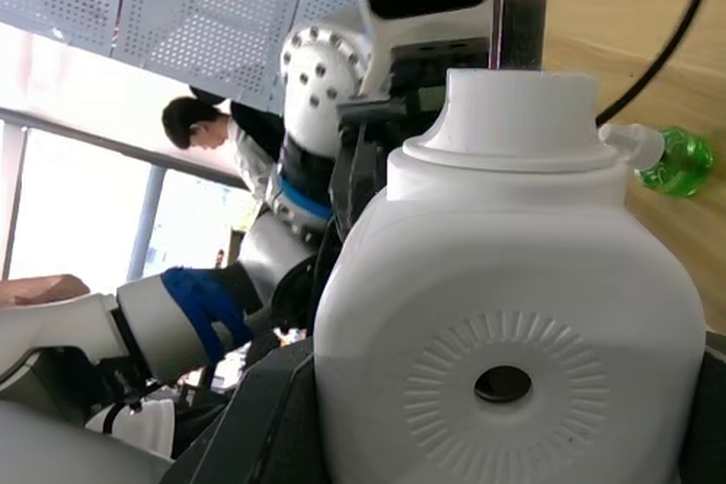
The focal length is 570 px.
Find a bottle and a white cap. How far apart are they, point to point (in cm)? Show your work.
Bottle: at (671, 159), depth ≈ 36.9 cm
White cap: at (639, 141), depth ≈ 35.9 cm
Difference across the image ≈ 2.6 cm
Depth difference = 36.9 - 35.9 = 1.0 cm
Straight-line distance = sqrt(difference across the image^2 + depth difference^2) = sqrt(2.6^2 + 1.0^2) = 2.8 cm
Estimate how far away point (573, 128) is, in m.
0.077
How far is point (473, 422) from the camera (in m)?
0.085
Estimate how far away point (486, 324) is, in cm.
7.8
